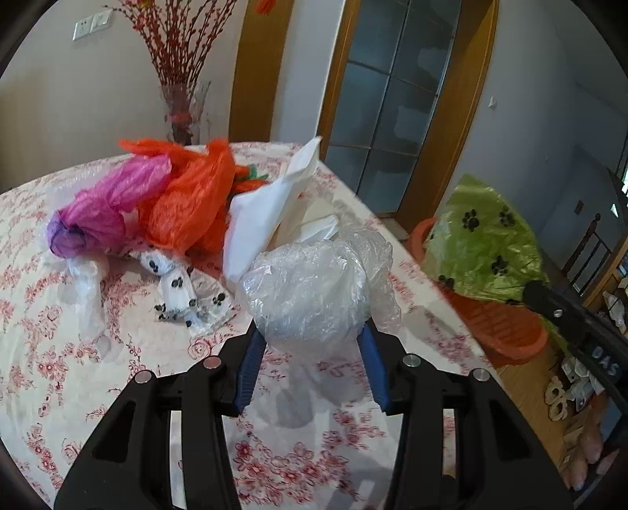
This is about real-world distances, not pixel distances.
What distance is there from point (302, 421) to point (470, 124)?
1.703 metres

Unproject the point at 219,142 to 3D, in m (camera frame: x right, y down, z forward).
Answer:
(-0.063, -0.076, 0.143)

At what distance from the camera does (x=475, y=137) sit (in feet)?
4.123

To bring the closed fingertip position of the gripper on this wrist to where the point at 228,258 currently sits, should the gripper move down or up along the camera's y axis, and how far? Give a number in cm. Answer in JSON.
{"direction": "up", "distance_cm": 3.2}

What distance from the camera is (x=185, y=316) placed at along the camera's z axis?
0.497ft

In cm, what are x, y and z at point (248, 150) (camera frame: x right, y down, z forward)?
(-12.9, -20.9, 43.9)

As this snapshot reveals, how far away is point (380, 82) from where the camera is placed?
1.100 meters

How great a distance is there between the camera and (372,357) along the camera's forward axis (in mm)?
86

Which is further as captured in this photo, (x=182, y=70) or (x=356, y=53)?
(x=356, y=53)

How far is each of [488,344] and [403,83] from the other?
1.535 meters

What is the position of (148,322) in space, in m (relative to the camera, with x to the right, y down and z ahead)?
(-0.120, 0.049, 0.142)

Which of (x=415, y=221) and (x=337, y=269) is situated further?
(x=415, y=221)

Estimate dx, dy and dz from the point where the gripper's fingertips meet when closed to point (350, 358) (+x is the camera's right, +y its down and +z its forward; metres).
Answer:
(0.026, 0.038, 0.028)

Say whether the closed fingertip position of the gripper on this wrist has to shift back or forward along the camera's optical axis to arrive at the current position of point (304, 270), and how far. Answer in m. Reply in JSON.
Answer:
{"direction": "back", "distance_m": 0.023}

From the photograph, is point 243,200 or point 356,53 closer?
point 243,200

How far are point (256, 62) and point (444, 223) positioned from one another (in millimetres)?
849

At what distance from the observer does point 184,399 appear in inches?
2.15

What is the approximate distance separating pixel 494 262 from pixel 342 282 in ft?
0.429

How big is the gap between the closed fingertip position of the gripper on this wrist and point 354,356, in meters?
0.056

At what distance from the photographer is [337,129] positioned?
49.29 inches

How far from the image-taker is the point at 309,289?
0.338ft

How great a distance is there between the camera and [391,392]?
0.064 metres

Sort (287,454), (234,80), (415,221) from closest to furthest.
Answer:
(287,454), (234,80), (415,221)

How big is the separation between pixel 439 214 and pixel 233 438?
187.4cm

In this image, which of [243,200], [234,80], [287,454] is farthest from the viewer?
[234,80]

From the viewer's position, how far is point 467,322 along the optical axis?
21.1cm

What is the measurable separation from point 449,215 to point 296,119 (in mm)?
877
